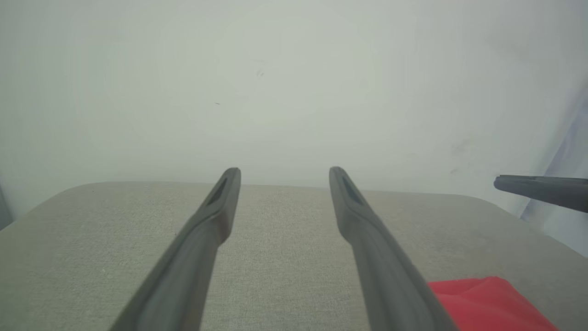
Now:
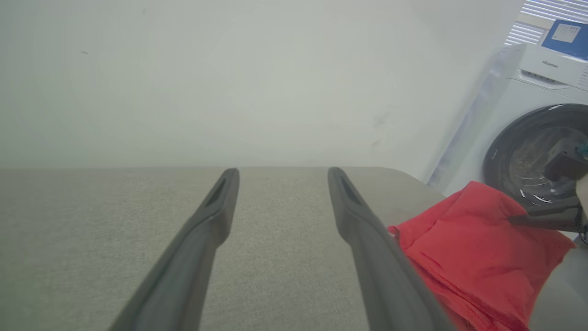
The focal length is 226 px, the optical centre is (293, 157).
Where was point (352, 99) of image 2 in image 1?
[426, 129]
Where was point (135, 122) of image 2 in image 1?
[246, 151]
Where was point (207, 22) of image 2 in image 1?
[302, 75]
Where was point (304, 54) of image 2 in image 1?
[378, 92]
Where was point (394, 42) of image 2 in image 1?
[468, 74]
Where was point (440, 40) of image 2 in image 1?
[521, 66]
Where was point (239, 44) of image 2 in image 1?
[324, 90]
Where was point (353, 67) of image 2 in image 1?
[426, 100]
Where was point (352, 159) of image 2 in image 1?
[428, 187]
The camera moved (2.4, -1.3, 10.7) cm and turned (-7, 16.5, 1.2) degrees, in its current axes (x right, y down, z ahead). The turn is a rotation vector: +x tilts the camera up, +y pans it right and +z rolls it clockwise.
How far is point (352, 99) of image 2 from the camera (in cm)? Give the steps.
Same point in image 1: (426, 129)
Lens distortion: small
Without the rotation = (426, 129) rotated by (7, -16.5, -1.2) degrees = (350, 103)
Disparity in y = 103 - 99 = 4 px, too small to triangulate
Depth: about 72.5 cm
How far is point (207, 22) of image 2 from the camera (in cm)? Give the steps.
Same point in image 1: (302, 75)
Lens distortion: small
Without the rotation = (302, 75) rotated by (7, -16.5, -1.2) degrees = (232, 39)
Disparity in x = 232 - 207 = 25 px
Pixels from centre = 232 - 293 = -61 px
Depth = (focal length * move right - pixels from centre * move ahead) / disparity = (226 * 2.4 - (-61) * 10.7) / 25 = (542.4 - (-652.7)) / 25 = 1195.1 / 25 = 47.8 cm
